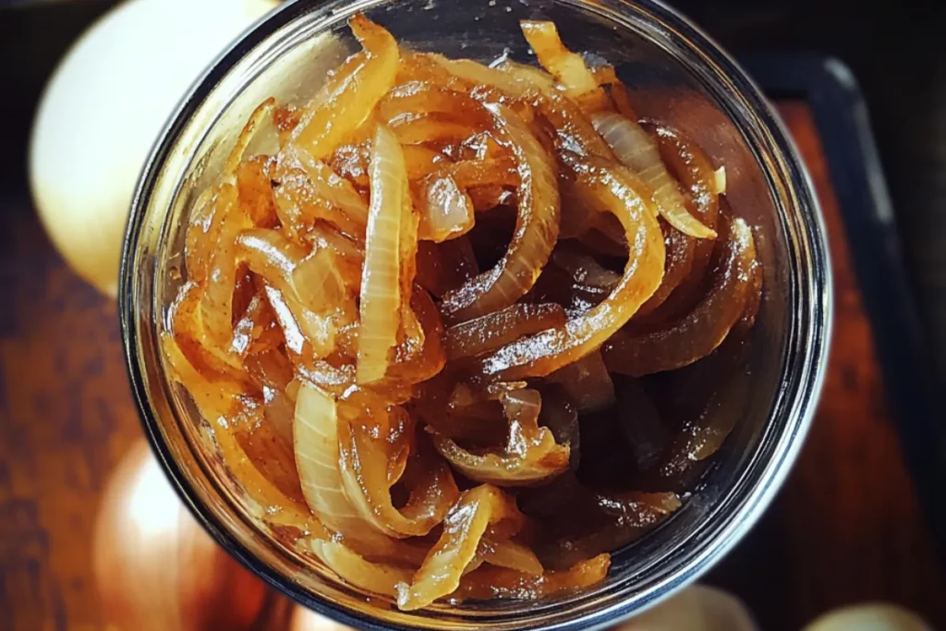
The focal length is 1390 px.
measured depth of the dark browned onion piece at pixel [524, 234]:
7.7 in
measured depth of the onion slice at pixel [382, 258]:
7.6 in
measured depth of the golden brown onion strip at pixel [623, 297]:
7.7 in
measured depth of the caramelized onion at pixel [464, 321]:
7.9 in
measured depth of pixel [166, 198]:
8.9 in
